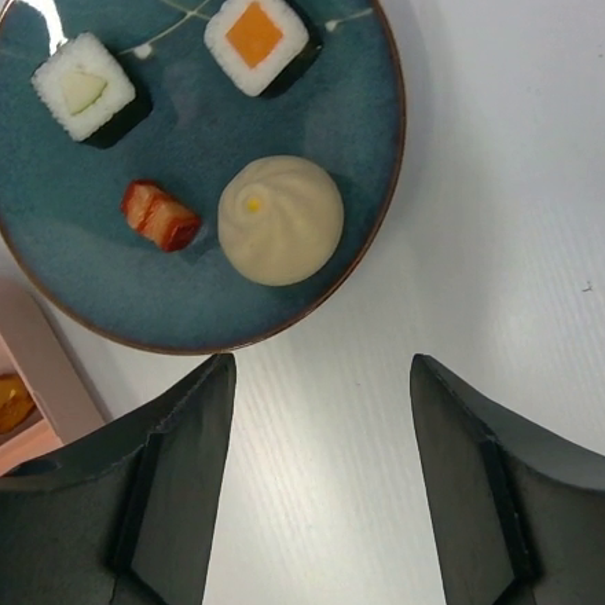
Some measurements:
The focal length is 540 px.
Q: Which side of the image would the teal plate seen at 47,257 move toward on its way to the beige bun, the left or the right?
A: right
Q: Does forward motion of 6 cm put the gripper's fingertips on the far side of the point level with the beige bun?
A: No.
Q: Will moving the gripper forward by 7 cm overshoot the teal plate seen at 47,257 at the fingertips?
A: No.
